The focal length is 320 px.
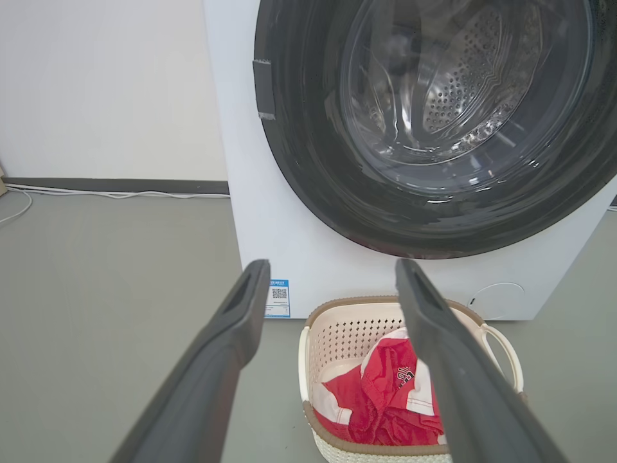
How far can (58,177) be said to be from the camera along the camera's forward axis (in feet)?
3.767

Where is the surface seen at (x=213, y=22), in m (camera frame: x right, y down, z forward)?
(-0.103, -0.227, 0.338)

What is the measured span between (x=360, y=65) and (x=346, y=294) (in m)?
0.388

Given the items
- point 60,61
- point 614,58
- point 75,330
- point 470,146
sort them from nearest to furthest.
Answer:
point 614,58
point 470,146
point 75,330
point 60,61

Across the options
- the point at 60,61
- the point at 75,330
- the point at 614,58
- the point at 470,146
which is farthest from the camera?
the point at 60,61

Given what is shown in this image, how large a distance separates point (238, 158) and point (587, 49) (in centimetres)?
45.0

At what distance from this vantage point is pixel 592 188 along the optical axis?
1.254 feet

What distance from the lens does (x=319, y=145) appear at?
0.403 m

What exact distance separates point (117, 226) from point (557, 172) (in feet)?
3.564

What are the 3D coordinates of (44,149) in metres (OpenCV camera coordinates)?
(-0.876, -0.273, 1.081)

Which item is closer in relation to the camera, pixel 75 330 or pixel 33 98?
pixel 75 330

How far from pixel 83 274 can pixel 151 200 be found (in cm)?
34.8

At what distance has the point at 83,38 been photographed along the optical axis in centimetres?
86.0

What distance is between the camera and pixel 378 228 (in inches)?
18.01

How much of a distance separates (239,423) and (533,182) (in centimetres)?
57.9

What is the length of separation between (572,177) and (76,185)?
1406mm

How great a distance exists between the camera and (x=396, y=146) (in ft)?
1.441

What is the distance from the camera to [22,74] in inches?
36.38

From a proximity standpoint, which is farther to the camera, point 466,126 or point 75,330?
point 75,330

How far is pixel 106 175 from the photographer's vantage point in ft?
3.739

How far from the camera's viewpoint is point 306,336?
462 mm

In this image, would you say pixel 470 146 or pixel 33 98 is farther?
pixel 33 98

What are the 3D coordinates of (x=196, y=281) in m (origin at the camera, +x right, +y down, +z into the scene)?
(-0.273, 0.121, 0.796)
